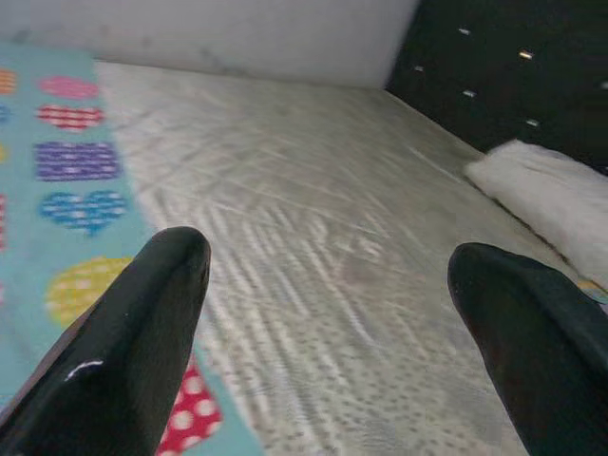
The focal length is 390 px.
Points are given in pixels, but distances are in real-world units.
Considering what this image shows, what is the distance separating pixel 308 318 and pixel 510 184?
787 millimetres

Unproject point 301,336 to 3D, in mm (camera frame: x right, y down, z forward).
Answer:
(-9, 154, 541)

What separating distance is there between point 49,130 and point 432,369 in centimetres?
82.9

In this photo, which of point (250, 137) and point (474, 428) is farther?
point (250, 137)

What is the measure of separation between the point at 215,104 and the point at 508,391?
1141mm

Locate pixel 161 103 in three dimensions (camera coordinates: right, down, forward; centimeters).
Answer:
(-38.5, -32.7, 101.6)

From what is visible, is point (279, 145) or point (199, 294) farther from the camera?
point (279, 145)

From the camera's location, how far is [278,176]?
0.88 m

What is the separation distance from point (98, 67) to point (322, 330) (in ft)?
3.23

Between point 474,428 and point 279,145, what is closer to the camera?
point 474,428

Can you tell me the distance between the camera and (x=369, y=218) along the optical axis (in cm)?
83.9

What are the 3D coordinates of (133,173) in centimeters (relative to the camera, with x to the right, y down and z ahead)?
(-33.4, -10.3, 73.8)

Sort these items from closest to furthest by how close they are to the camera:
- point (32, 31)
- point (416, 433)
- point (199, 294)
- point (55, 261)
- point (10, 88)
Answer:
point (199, 294)
point (416, 433)
point (55, 261)
point (10, 88)
point (32, 31)

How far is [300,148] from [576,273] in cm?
73.9

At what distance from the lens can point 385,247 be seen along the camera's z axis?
0.77m

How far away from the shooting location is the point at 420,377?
1.768 feet

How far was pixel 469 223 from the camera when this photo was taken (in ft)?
3.16

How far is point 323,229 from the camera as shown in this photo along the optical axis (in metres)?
0.76

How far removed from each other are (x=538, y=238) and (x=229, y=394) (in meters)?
0.92

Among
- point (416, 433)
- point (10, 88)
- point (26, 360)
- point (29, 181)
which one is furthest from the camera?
point (10, 88)

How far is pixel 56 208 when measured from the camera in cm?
60.6

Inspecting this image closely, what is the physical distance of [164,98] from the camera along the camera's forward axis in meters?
1.04

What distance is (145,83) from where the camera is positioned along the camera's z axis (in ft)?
3.56
